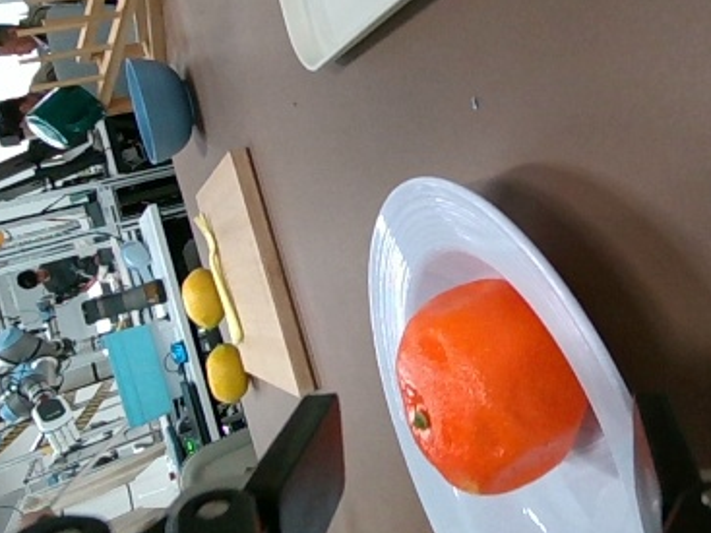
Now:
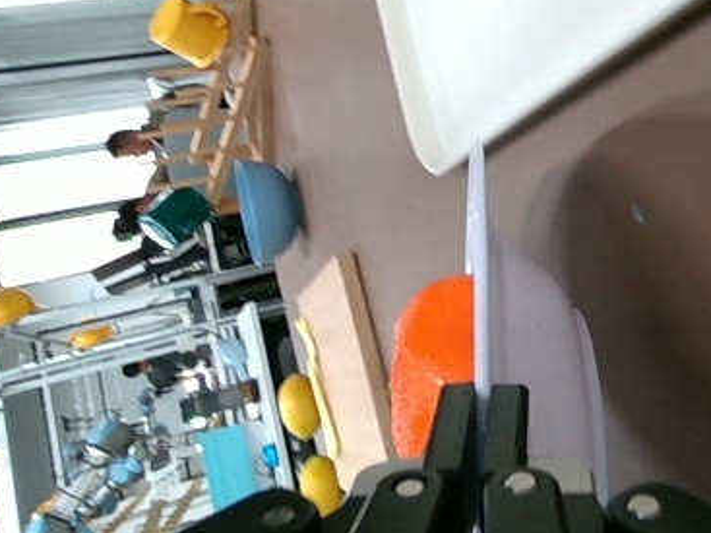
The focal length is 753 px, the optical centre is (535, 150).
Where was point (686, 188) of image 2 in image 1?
[508, 81]
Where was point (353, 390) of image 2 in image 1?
[251, 278]
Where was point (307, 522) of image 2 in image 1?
on the gripper
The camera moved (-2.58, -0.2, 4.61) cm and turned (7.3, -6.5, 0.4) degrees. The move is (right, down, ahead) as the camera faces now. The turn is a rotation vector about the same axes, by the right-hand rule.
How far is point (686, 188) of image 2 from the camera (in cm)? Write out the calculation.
In image 1: (508, 81)
Lens distortion: small
Without the rotation = (508, 81) rotated by (-7.3, 6.5, -0.4) degrees = (593, 177)
Shift in x = 593 - 686 = -93 px
Pixels from centre = 593 - 535 = 58 px
Depth = (focal length * move right - pixels from centre * move ahead) / shift = (753 * (-2.58) - 58 * 4.61) / (-93) = (-1942.74 - 267.38) / (-93) = -2210.12 / (-93) = 23.8 cm
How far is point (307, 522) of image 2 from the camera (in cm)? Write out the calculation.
In image 1: it moves with the camera, so can't triangulate
Depth: about 10.8 cm
